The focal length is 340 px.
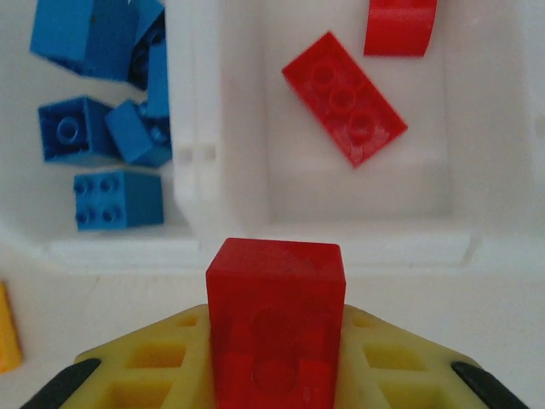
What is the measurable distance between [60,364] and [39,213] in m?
0.12

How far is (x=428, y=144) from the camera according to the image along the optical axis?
17.8cm

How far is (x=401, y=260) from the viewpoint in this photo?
148 mm

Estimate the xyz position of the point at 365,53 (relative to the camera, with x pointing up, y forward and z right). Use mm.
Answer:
(82, 181, 52)

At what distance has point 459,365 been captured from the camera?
0.06 metres

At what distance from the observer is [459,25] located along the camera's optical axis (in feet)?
0.51

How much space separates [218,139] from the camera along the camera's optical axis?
4.89 inches

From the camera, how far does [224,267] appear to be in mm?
77

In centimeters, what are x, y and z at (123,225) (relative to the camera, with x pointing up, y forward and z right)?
(-1.1, 17.7, -7.8)

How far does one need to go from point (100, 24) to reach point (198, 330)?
0.15 meters

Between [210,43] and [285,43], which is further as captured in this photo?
[285,43]

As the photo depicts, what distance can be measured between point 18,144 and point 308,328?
0.18 m

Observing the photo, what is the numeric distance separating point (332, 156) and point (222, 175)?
0.09m

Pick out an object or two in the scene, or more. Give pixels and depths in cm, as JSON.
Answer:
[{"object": "small red plastic brick", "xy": [275, 293], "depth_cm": 7.5}]

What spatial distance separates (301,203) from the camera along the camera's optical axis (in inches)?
7.68

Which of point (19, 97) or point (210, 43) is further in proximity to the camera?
point (19, 97)

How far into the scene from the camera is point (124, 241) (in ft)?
0.57

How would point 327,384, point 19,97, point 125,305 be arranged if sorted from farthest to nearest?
point 125,305 → point 19,97 → point 327,384
